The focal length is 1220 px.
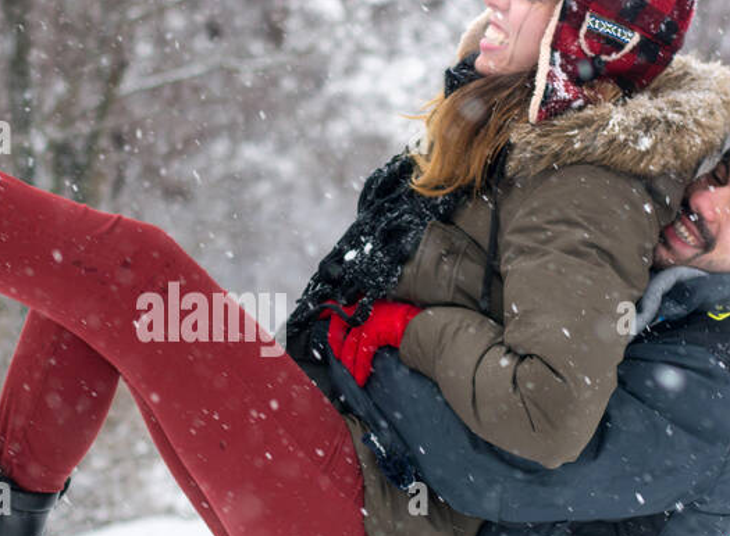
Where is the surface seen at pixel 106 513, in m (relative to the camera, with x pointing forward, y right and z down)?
(9.49, -2.06, 1.96)

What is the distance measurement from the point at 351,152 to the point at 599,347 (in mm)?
7681

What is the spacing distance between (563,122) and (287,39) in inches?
291

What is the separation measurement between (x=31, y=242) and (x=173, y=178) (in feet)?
25.1

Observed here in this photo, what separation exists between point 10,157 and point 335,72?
2353mm

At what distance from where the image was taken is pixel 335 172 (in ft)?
29.8

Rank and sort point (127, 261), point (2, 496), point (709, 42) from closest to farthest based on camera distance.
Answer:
point (127, 261) → point (2, 496) → point (709, 42)

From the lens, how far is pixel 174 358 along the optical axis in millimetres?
1423

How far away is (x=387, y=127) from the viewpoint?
914 centimetres

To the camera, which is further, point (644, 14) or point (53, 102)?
point (53, 102)

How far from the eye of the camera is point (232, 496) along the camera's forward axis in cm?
147

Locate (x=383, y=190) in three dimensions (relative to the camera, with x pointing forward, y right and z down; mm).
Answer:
(1850, 24, -113)

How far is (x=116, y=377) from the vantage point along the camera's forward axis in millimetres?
1669

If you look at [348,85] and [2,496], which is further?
[348,85]

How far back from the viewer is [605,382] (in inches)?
56.6

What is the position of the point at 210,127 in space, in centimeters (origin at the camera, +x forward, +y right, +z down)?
(916, -116, -105)

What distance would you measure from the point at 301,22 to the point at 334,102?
1.99 ft

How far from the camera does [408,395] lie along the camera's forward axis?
156cm

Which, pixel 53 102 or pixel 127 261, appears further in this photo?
pixel 53 102

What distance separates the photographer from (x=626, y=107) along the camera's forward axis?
5.40 feet

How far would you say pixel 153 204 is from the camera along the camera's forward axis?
370 inches

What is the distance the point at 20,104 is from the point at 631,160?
724 cm

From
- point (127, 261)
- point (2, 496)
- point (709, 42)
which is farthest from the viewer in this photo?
point (709, 42)
